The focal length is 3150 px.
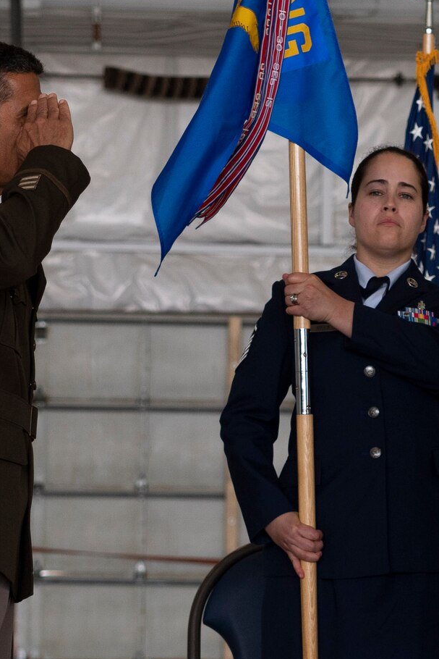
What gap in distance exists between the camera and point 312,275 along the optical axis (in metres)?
6.79

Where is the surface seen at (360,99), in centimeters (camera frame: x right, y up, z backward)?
(81, 132, -1820)

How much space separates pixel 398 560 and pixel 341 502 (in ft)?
0.63

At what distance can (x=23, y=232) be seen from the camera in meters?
5.35

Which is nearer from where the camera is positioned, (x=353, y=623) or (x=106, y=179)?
(x=353, y=623)

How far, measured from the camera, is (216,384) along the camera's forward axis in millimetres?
17939

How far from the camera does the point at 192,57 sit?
18275mm

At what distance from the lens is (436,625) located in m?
6.69

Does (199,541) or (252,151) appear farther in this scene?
(199,541)

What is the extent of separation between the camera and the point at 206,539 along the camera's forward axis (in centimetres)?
1774

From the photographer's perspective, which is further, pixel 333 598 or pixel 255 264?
pixel 255 264

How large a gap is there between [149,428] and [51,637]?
4.43 feet

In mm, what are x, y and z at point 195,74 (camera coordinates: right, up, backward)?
(-138, 1470, -18273)

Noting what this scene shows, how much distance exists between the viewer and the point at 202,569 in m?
17.7

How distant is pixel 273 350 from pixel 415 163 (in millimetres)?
564

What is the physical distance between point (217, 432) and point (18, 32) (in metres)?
2.66

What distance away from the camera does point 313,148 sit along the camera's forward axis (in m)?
6.97

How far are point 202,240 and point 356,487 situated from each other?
11.1 metres

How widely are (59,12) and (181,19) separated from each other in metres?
0.71

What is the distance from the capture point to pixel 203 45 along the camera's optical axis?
18.1 metres

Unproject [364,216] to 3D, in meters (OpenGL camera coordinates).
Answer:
(0.33, 0.26, -7.17)
